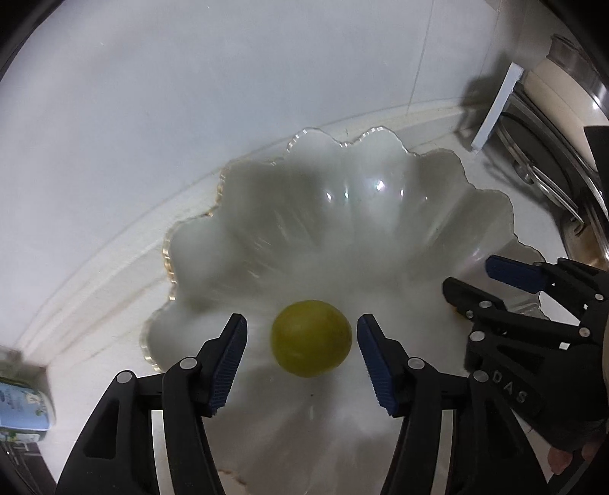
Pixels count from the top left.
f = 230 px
What distance separates the round green fruit seen at (310, 343) from the camera? It's roughly 117 millimetres from the lens.
I'm about to grab the round green fruit seen at (310, 343). How wide is it? It measures about 47 millimetres.
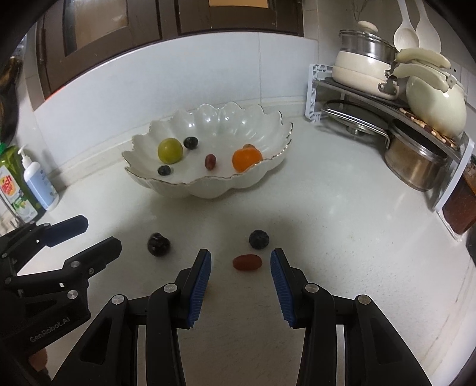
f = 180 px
What distance separates the metal rack seen at (377, 104) from the camera? It's roughly 238 millimetres from the lens.
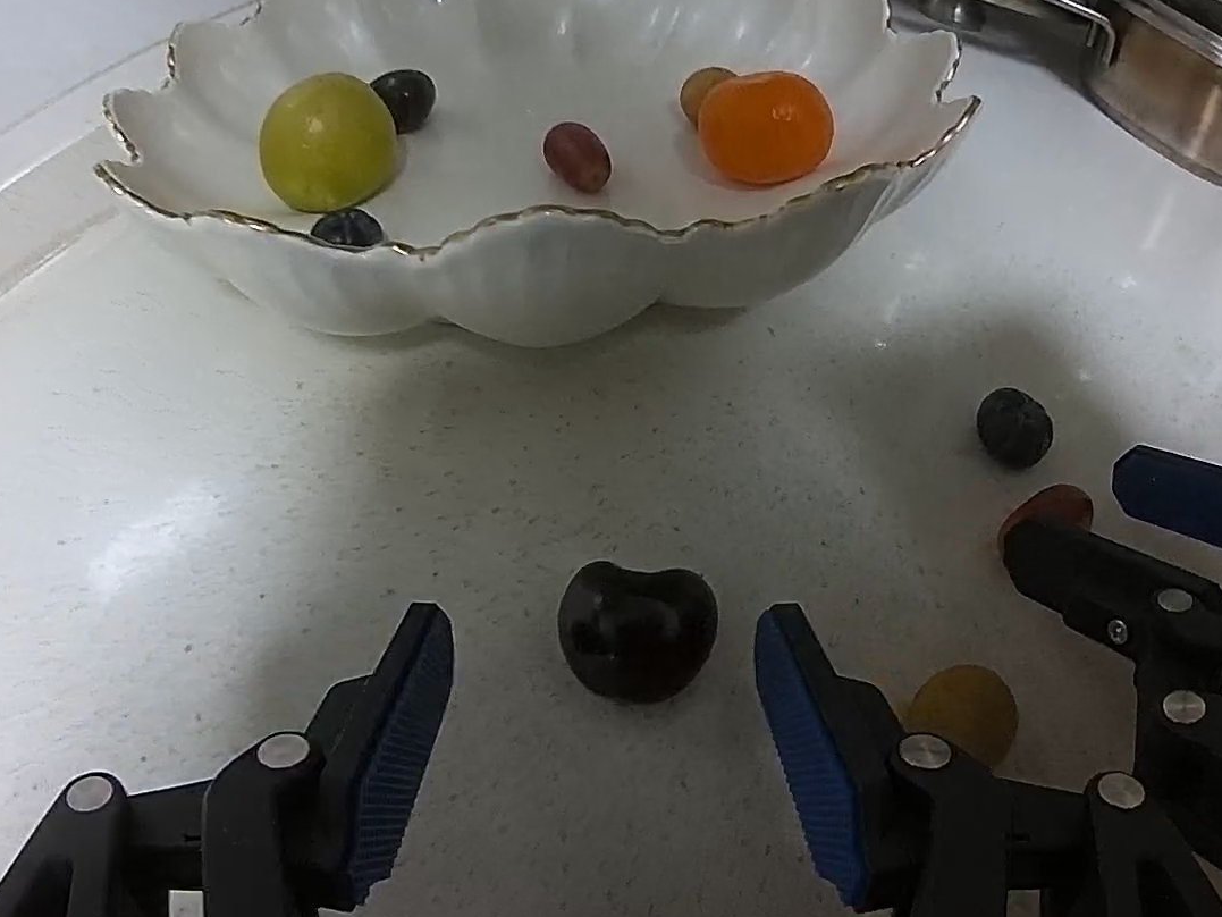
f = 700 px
What distance separates the dark round cherry seen at (637, 629) from the camera? It's roughly 119 millimetres from the lens.
